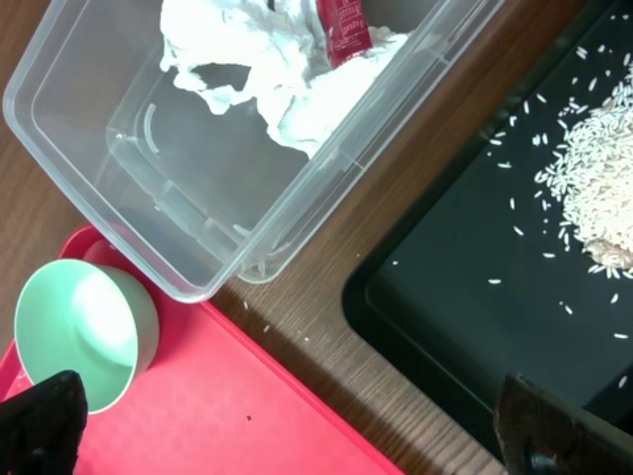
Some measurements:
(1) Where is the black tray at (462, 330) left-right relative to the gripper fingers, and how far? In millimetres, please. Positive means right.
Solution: 112
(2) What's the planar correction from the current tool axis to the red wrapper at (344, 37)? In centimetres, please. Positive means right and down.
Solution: [3.1, -7.3]
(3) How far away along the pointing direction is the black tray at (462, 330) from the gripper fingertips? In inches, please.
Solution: 6.2
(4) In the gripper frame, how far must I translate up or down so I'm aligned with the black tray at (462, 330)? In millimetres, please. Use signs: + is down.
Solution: 101
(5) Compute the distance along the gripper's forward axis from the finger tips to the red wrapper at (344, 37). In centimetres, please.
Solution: 21.1
